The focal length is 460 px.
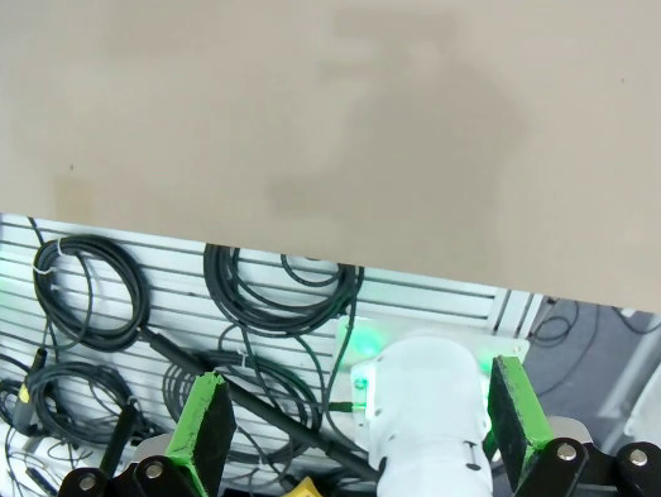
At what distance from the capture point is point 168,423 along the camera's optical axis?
2.172 ft

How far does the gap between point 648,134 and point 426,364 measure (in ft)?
1.129

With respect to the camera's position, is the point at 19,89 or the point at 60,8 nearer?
the point at 60,8

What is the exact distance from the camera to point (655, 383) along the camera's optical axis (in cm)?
136.0

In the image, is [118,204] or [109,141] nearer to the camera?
[109,141]

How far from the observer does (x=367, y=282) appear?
518mm

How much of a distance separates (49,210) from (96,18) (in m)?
0.172

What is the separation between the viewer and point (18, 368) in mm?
651

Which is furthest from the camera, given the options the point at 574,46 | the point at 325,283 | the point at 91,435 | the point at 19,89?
the point at 91,435

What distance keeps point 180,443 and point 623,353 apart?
173.5 centimetres

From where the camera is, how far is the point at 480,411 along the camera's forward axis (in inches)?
18.35

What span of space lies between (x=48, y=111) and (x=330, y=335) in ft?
1.313

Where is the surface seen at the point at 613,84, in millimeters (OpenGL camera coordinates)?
(198, 119, -267)

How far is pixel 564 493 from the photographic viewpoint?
0.073m

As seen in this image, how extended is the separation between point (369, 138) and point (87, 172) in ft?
0.744

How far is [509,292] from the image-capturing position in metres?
0.510

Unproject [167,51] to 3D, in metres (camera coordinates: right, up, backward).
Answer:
(-0.116, 0.140, -0.290)

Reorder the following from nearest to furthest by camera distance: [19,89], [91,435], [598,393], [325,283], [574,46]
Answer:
1. [574,46]
2. [19,89]
3. [325,283]
4. [91,435]
5. [598,393]

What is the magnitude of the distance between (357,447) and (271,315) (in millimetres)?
250

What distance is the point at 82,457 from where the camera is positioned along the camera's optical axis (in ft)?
2.308

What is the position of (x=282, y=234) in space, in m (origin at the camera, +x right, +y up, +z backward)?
(-0.036, 0.011, -0.345)

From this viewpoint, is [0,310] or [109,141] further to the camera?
[0,310]

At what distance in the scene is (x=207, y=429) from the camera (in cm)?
11.1
